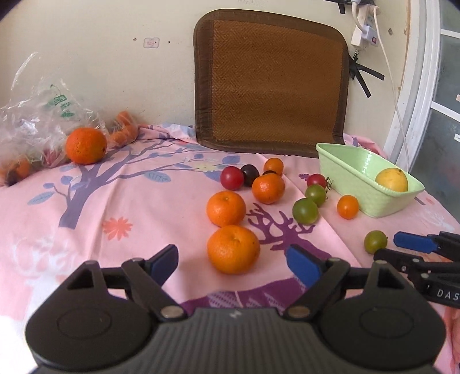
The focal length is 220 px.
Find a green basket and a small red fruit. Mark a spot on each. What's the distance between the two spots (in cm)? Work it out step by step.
Green basket: pixel (342, 168), depth ≈ 27.7 cm
Small red fruit: pixel (232, 177), depth ≈ 26.0 cm
Gap in the image plane ≈ 15.7 cm
Depth gap = 27.7 - 26.0 = 1.7 cm
Distance = √(gap in the image plane² + depth gap²) = √(15.7² + 1.7²) = 15.8 cm
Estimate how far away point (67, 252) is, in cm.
14.5
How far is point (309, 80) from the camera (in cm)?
43.3
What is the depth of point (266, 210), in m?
0.244
